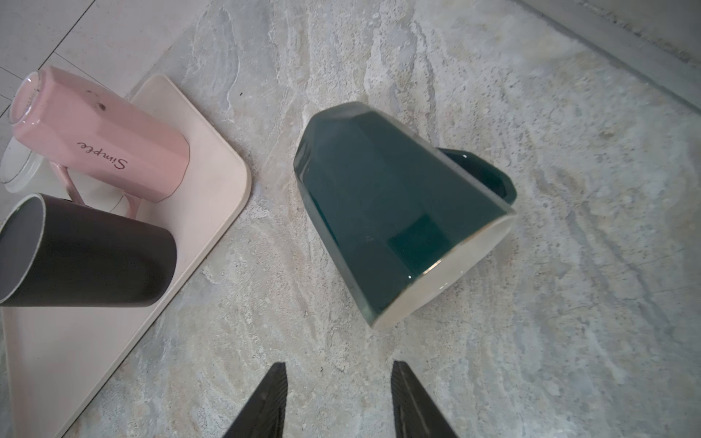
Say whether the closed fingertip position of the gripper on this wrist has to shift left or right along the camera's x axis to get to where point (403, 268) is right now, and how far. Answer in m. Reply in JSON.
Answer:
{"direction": "right", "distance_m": 0.024}

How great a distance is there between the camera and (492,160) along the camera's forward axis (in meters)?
0.173

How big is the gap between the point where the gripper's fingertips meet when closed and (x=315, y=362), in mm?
101

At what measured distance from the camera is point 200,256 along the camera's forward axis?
0.809 ft

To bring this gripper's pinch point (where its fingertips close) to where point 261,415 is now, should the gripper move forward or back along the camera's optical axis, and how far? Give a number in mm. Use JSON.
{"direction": "back", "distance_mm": 28}

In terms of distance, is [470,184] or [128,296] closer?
[470,184]

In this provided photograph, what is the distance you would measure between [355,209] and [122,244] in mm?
227

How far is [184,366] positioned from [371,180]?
0.240 metres

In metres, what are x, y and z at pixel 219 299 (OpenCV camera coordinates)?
(-0.113, 0.059, 0.233)

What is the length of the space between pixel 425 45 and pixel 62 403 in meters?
0.519

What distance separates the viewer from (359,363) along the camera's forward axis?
0.174 metres

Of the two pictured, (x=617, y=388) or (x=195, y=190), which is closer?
(x=617, y=388)

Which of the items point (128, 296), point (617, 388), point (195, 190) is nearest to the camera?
point (617, 388)

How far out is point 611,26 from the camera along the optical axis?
6.48 inches

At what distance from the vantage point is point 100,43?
0.356m

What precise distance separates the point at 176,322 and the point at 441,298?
24.8 cm

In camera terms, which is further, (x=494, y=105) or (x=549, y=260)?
(x=494, y=105)

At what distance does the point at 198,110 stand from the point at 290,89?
0.137m

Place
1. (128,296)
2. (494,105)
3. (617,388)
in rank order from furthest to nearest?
(128,296) > (494,105) > (617,388)

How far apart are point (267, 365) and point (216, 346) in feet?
0.189

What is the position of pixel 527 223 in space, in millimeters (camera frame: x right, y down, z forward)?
(121, -5, 157)

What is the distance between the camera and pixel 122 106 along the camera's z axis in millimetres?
237

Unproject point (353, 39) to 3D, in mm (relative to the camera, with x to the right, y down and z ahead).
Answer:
(15, -181, 248)

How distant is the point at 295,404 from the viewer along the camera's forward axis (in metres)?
0.184

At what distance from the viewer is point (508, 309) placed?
150 millimetres

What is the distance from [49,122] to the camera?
7.66 inches

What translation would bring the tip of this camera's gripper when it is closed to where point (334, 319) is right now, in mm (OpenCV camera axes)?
(-4, 12, 93)
